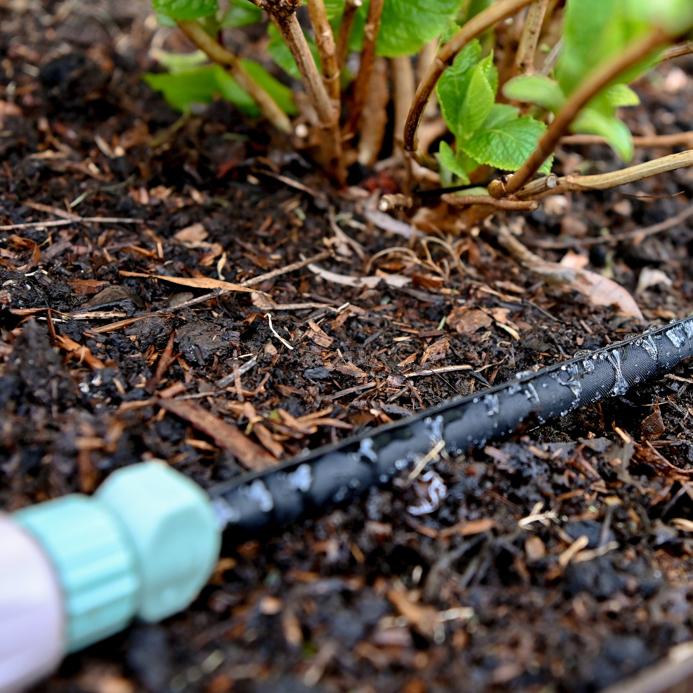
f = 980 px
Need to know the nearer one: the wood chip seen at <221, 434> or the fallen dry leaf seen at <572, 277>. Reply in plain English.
It looks like the wood chip is nearer.
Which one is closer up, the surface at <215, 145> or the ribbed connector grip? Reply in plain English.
The ribbed connector grip is in front.
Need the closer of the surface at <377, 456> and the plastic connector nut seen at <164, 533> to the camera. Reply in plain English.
the plastic connector nut seen at <164, 533>
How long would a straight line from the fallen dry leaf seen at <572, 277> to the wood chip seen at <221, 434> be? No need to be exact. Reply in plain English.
Approximately 17 cm.
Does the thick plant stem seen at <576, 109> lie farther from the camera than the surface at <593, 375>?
No
